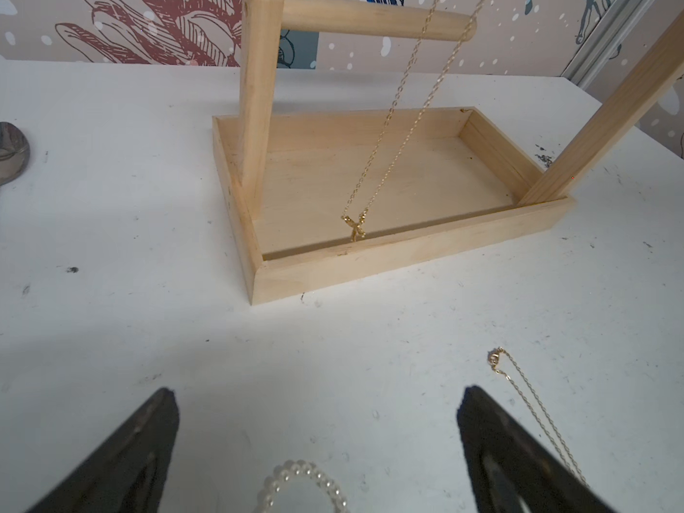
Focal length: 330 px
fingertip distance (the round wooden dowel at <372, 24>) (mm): 172
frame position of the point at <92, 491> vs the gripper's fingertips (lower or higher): lower
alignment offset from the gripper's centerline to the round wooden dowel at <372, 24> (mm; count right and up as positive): [30, 96]
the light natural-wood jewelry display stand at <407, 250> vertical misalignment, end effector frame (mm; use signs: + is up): -40
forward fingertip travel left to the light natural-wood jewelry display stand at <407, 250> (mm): 140
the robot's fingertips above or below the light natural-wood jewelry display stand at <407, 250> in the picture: below
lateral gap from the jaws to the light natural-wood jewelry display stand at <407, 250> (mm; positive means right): 67
